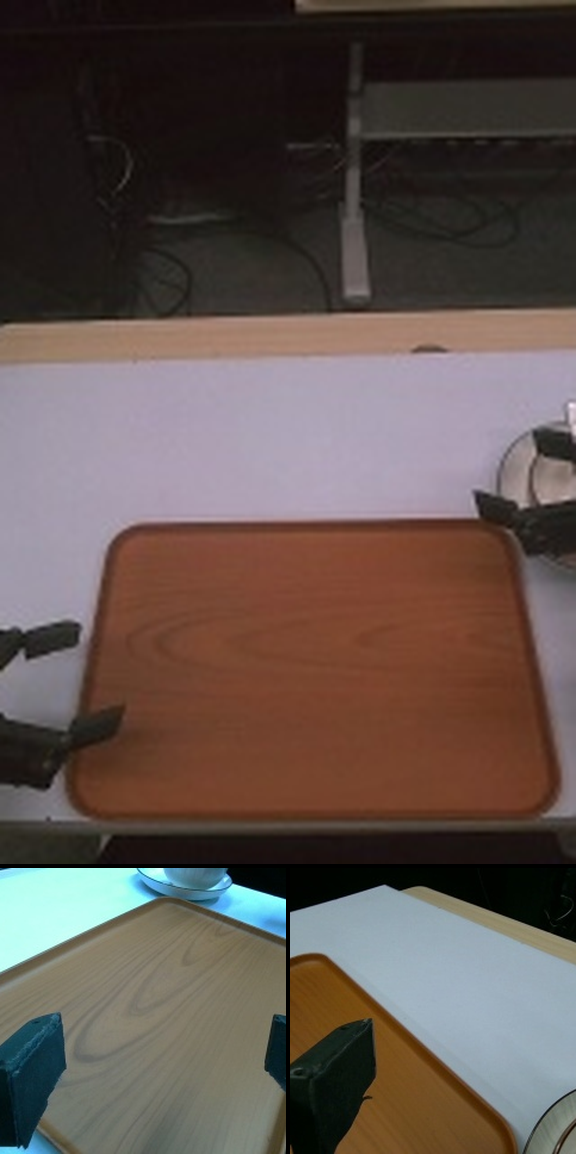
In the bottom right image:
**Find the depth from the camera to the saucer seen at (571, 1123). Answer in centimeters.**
About 11.9 centimeters.

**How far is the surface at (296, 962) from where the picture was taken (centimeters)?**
About 38.0 centimeters.

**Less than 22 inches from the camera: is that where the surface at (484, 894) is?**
No.

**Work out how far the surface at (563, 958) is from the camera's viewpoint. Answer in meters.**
About 0.379 meters.

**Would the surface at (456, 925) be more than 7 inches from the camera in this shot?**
Yes.

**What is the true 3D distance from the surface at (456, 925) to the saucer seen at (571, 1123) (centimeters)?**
About 37.8 centimeters.

